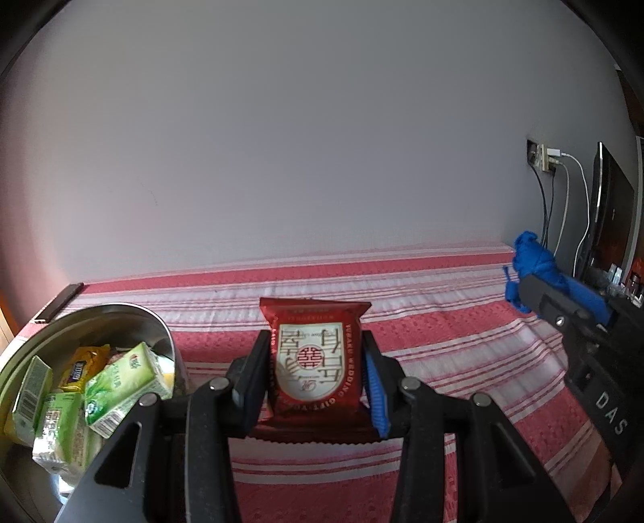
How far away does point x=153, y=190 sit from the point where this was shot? Point x=153, y=190 sits about 14.6 inches away.
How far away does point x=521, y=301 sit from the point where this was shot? Point x=521, y=301 sits about 5.0 inches away.
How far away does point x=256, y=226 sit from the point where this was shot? Point x=256, y=226 sits about 17.0 inches away.
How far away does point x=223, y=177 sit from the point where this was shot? Point x=223, y=177 sits about 15.1 inches away.
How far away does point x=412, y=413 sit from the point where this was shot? Point x=412, y=413 sits about 2.4 inches away.
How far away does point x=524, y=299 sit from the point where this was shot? Point x=524, y=299 sits about 4.8 inches away.
